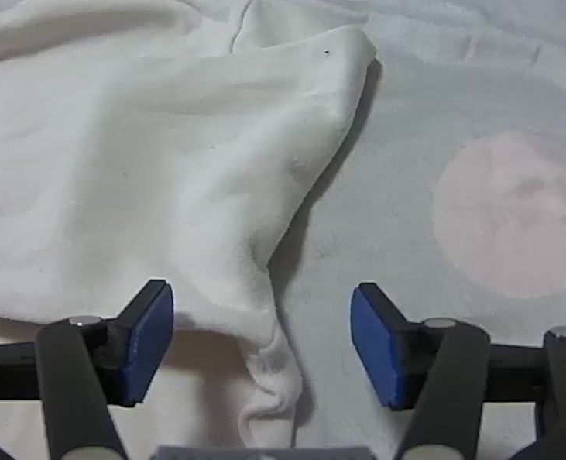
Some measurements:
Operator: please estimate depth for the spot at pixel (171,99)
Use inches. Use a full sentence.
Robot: The estimated depth of the spot at pixel (171,99) from the camera is 9.6 inches.
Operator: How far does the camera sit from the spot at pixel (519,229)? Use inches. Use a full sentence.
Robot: The spot at pixel (519,229) appears at a camera distance of 7.9 inches.
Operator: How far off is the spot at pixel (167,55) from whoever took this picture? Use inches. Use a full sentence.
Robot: In this image, the depth of the spot at pixel (167,55) is roughly 11.3 inches.
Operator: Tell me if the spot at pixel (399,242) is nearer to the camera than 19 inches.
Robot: yes
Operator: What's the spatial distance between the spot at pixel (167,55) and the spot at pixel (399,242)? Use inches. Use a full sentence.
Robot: The distance of the spot at pixel (167,55) from the spot at pixel (399,242) is about 6.3 inches.
